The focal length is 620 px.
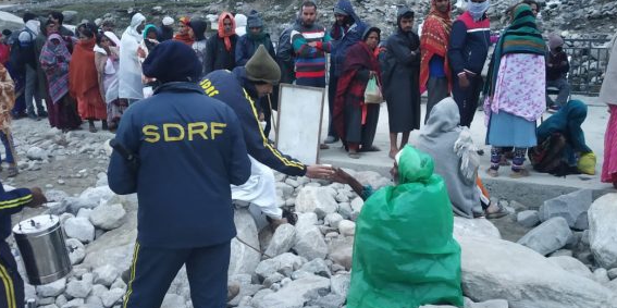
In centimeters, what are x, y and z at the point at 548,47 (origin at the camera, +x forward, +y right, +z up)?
(865, 336, 149)

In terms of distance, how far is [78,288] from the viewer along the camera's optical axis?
4244 mm

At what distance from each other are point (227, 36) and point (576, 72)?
5.82m

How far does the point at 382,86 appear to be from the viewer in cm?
691

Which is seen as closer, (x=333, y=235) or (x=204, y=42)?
(x=333, y=235)

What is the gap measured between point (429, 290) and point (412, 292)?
101 millimetres

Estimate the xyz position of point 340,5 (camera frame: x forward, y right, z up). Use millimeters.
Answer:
(6703, 342, 1604)

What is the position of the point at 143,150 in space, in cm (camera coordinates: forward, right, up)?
(276, -73, 1)

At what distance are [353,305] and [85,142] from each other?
246 inches

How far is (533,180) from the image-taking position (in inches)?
238

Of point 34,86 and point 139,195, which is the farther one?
point 34,86

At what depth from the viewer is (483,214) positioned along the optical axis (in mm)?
5476

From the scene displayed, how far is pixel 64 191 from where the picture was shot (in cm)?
706

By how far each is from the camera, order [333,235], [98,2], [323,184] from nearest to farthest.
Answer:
[333,235] → [323,184] → [98,2]

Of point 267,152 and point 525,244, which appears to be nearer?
point 267,152

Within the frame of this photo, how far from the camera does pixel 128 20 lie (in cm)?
3293

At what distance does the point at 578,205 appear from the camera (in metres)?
5.57

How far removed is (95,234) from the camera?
204 inches

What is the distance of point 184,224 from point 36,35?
26.4 ft

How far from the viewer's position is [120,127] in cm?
278

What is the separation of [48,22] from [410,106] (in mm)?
5538

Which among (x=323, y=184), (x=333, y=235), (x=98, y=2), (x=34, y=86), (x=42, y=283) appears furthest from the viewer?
(x=98, y=2)

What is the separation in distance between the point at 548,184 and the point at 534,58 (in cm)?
122
